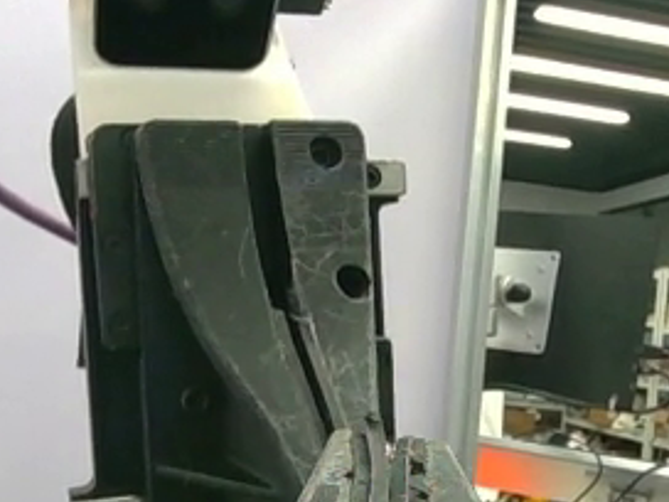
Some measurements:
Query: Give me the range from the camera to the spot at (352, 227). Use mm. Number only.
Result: 213
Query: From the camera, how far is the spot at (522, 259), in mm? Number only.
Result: 1051
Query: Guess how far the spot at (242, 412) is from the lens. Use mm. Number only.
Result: 193
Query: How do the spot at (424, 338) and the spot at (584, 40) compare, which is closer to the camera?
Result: spot at (424, 338)
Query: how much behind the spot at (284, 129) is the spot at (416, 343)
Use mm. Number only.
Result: 691
